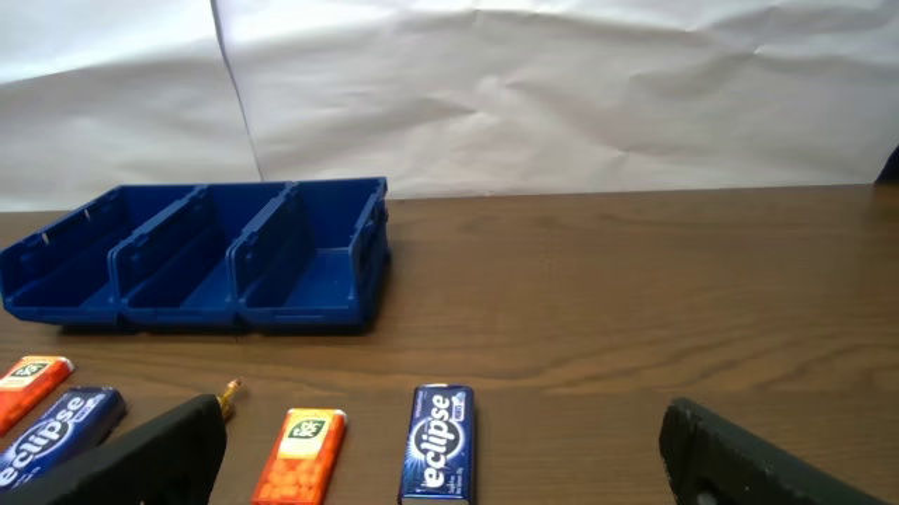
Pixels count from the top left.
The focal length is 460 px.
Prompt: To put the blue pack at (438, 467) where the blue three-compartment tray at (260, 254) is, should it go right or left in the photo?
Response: Left

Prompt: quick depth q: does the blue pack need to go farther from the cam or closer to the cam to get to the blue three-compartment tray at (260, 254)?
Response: Farther

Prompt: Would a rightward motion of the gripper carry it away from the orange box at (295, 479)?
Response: Yes

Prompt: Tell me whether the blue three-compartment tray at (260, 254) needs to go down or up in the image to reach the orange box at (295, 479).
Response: Down

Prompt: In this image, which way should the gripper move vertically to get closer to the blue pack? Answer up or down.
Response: Down

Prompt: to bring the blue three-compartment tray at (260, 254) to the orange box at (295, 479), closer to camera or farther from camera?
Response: Closer

